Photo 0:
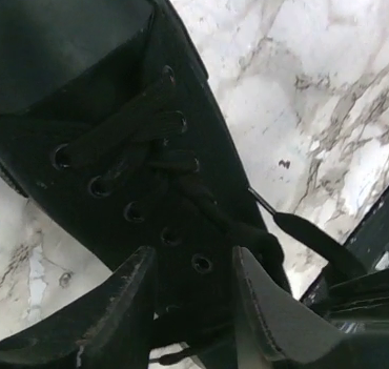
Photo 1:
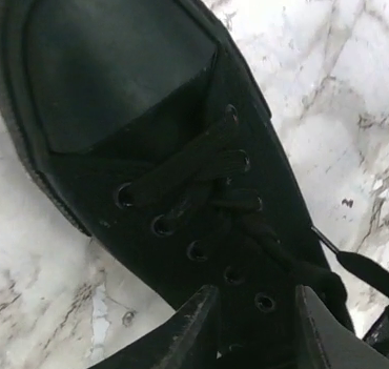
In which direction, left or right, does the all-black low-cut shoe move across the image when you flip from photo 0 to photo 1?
Right.

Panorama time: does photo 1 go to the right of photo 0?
No.

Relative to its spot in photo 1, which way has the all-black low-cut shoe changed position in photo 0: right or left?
Left.

